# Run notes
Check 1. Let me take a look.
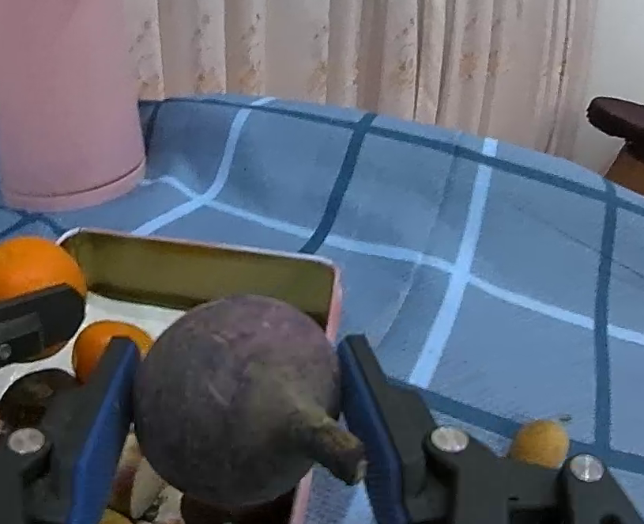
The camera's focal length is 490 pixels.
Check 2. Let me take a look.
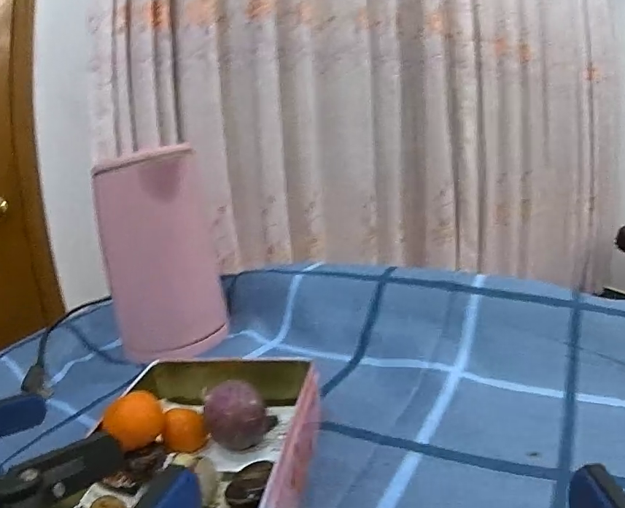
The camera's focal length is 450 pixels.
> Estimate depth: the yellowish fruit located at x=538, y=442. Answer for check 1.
18.6 cm
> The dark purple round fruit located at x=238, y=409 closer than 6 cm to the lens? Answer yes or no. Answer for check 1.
no
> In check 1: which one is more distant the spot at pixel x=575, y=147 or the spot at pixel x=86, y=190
the spot at pixel x=575, y=147
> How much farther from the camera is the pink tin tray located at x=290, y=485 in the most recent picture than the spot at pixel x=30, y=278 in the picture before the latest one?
9.9 cm
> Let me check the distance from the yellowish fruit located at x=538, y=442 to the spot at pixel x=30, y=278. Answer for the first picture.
20.8 cm
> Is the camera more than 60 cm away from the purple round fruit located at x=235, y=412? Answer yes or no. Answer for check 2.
no
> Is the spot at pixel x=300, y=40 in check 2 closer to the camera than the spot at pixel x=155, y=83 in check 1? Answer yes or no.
no
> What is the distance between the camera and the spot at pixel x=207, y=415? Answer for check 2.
30.0 cm
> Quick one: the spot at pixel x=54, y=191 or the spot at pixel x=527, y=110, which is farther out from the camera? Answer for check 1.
the spot at pixel x=527, y=110
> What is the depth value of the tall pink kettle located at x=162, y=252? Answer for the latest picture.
45.8 cm
